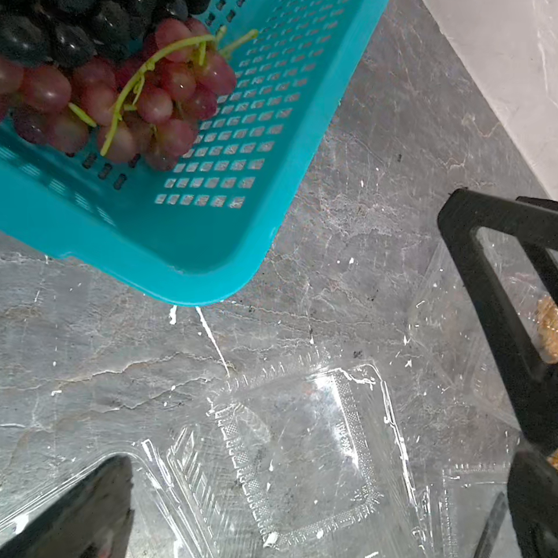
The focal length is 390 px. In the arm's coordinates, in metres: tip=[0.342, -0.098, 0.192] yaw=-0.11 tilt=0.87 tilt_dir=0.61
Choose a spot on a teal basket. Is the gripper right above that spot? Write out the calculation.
Teal basket: at (56, 213)
Spot straight below the gripper: (120, 370)
Gap right in the image ~ -0.048 m
Gap up in the image ~ 0.066 m
Image right, in the arm's axes = (cos(yaw), sin(yaw)) = (cos(-0.11), sin(-0.11)) = (0.994, -0.110)
Image up, in the arm's axes = (-sin(yaw), cos(yaw)) = (0.110, 0.994)
Move = gap right * image right + gap up * image up = -0.048 * (0.994, -0.110) + 0.066 * (0.110, 0.994) = (-0.040, 0.071) m
Target = tip + move = (0.342, -0.098) + (-0.040, 0.071) = (0.302, -0.027) m
Distance to move = sqrt((-0.040)**2 + 0.071**2) = 0.081 m
Lined up (within 0.02 m)? 0.081 >= 0.02, so no
